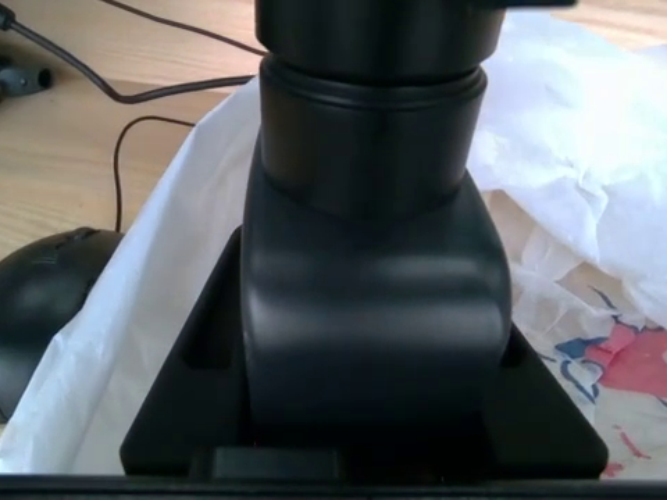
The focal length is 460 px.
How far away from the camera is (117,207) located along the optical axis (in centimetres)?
25.7

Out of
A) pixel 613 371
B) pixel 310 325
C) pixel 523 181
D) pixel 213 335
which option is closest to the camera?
pixel 310 325

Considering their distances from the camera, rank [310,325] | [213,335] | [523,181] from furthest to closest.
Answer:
[523,181] > [213,335] > [310,325]

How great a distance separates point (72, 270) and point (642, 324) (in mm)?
229

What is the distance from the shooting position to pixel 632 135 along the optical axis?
0.206 m

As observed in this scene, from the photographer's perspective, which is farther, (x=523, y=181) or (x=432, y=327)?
(x=523, y=181)

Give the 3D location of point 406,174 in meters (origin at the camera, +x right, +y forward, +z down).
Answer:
(0.010, 0.064, -0.010)

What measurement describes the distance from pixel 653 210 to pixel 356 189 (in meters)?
0.189

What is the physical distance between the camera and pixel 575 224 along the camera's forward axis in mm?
210

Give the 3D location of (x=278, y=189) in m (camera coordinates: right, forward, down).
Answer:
(-0.009, 0.072, -0.010)

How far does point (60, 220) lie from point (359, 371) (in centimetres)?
24.1

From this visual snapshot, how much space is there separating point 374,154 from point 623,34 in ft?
1.176

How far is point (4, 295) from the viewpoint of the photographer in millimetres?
157

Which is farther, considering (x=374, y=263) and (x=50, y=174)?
(x=50, y=174)

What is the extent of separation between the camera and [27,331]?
0.151m

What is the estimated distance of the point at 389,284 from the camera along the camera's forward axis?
2.48 inches

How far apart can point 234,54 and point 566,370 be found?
348mm

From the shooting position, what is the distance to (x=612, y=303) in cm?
20.4

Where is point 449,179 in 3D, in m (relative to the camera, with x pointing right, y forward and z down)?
(0.017, 0.070, -0.010)

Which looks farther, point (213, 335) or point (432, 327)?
point (213, 335)

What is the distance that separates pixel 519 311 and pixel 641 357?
0.047m

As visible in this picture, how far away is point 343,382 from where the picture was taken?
0.066m

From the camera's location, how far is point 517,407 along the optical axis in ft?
0.248
